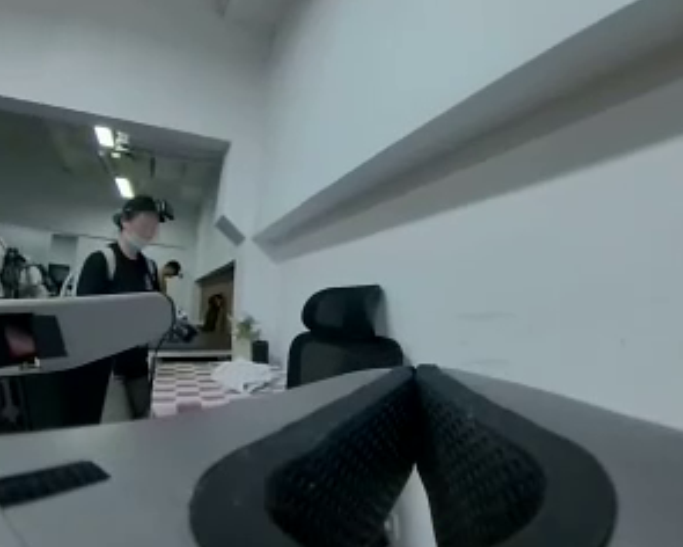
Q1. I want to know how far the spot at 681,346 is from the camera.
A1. 0.382 m

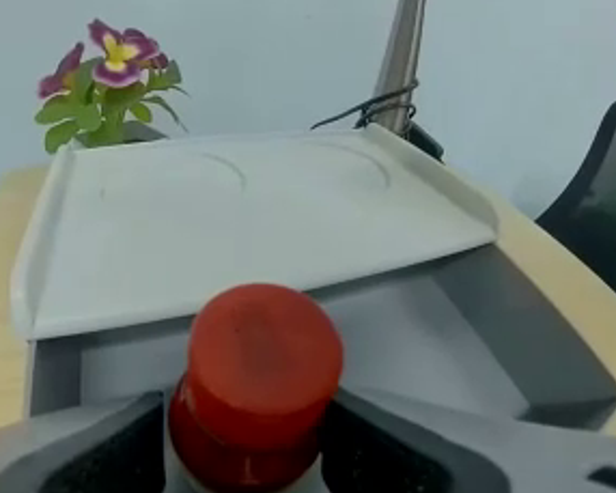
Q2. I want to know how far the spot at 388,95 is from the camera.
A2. 0.318 m

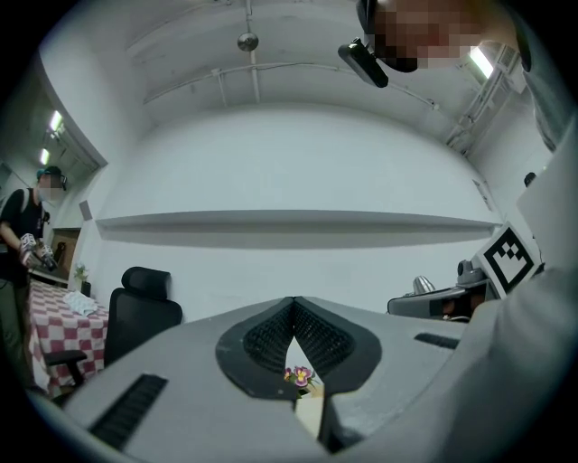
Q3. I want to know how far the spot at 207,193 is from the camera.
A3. 0.710 m

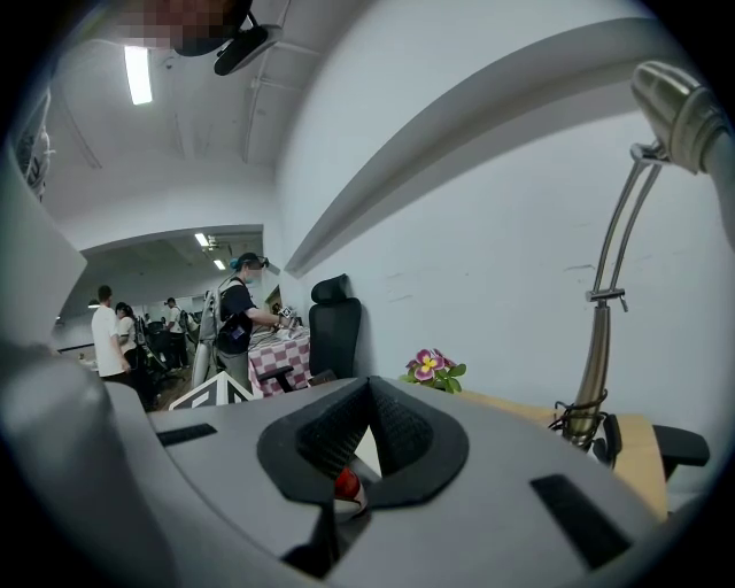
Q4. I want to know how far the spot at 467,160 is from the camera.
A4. 0.426 m

